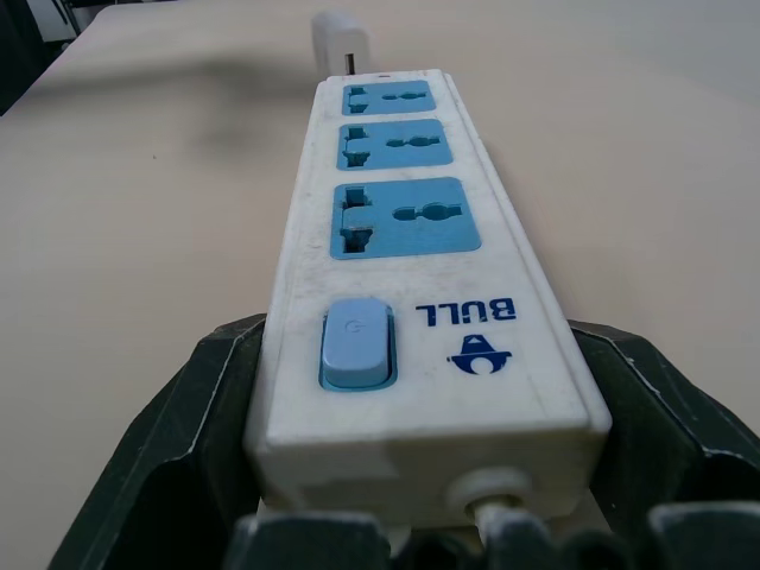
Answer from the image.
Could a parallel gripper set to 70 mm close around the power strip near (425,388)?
yes
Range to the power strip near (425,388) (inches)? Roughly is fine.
3
